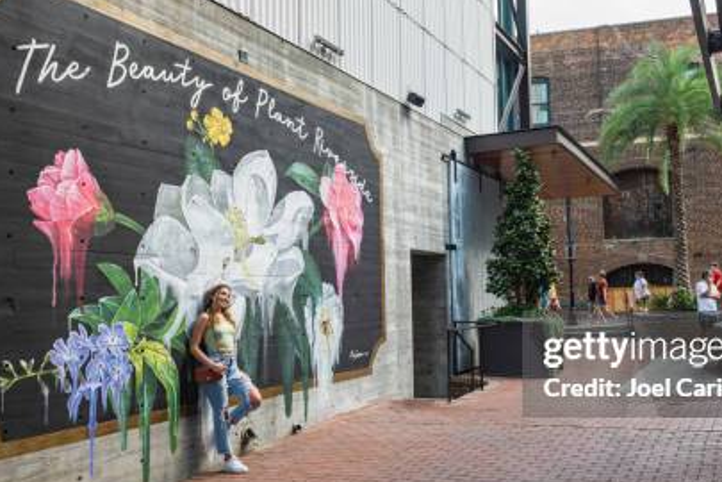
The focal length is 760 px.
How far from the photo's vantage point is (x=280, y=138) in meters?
9.09

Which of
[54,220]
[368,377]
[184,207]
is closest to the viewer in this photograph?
[54,220]

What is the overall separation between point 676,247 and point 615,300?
6263mm

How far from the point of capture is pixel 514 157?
15.4 metres

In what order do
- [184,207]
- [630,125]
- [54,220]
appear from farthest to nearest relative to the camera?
[630,125]
[184,207]
[54,220]

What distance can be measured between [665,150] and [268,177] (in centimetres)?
2358

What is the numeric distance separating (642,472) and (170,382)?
14.3 ft

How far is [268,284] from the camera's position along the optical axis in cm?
868

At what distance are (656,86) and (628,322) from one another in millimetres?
11104

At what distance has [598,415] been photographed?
994cm

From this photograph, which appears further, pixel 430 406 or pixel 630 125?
pixel 630 125

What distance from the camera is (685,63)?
26.7 meters

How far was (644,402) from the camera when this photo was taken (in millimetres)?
10814

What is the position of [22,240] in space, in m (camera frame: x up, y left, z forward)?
(0.01, 2.45, 5.72)

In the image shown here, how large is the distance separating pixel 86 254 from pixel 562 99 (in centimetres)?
3230

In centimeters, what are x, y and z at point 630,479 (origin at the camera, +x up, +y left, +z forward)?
(-208, -235, 644)

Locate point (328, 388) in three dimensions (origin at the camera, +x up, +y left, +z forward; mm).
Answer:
(-1925, 410, 9964)

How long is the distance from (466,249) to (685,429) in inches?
281

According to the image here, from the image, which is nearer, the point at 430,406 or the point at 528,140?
the point at 430,406

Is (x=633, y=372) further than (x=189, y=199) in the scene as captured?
Yes

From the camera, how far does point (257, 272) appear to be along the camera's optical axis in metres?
8.48

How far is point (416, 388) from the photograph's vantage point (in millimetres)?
13972

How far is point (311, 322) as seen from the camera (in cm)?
957
